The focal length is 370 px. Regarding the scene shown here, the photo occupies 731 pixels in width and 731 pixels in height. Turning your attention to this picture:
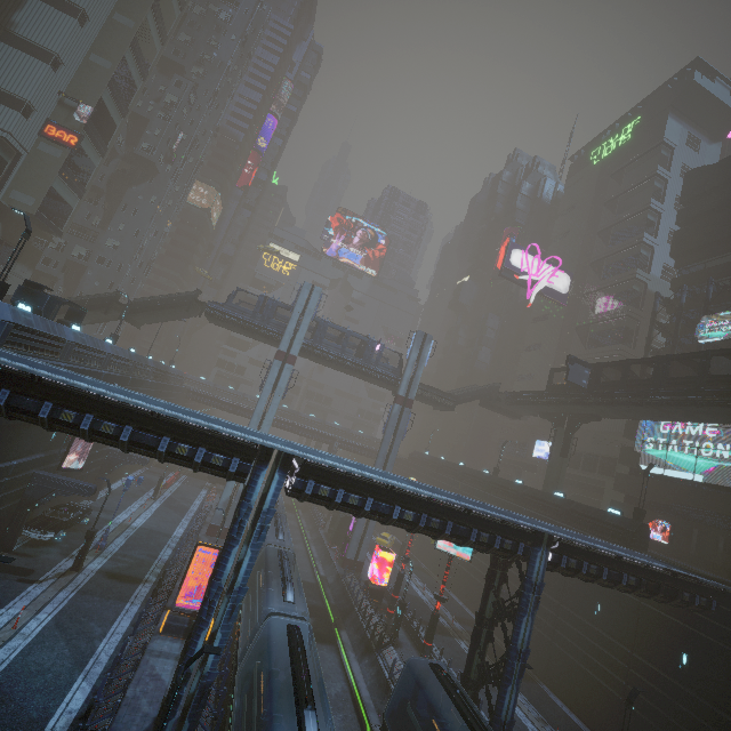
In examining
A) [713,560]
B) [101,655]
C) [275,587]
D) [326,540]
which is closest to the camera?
[101,655]

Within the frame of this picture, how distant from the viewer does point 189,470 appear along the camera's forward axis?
57500 millimetres

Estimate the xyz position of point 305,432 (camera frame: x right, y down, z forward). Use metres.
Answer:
(-10.55, 11.76, 64.31)

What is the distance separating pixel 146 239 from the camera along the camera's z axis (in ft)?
192

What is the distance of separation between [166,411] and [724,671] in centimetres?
3125

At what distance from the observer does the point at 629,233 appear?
57.6 m

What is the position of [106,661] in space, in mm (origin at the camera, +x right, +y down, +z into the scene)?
(-12055, 13811, 17031)

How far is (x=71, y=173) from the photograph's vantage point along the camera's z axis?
1614 inches

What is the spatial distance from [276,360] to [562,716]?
35.9 metres

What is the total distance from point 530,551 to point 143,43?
216 feet

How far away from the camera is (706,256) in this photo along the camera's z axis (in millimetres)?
40750

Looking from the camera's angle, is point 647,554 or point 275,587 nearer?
point 275,587

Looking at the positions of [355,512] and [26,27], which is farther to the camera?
[26,27]

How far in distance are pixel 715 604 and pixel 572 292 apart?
53.4m

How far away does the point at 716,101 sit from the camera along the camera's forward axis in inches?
2266

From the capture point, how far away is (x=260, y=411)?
37125 millimetres

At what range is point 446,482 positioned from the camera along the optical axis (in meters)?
51.5

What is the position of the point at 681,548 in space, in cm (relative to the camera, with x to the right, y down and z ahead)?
(2795, 1622, 3234)

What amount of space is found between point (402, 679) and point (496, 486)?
29.0 metres

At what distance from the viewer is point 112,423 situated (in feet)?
44.1

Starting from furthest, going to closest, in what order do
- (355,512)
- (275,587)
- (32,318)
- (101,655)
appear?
(275,587)
(32,318)
(101,655)
(355,512)

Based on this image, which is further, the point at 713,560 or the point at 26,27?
the point at 26,27

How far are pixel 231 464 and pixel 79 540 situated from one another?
2168 centimetres
